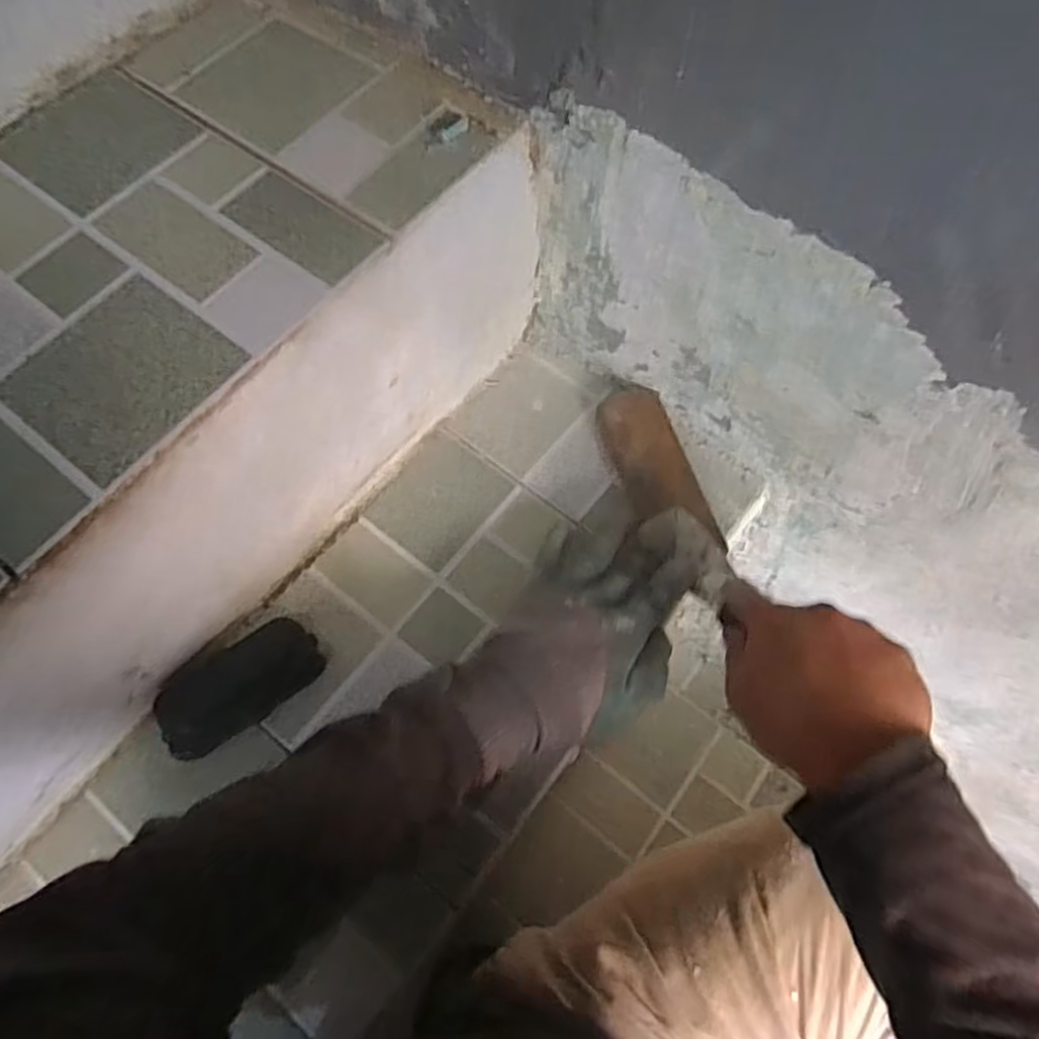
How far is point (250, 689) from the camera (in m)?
0.467
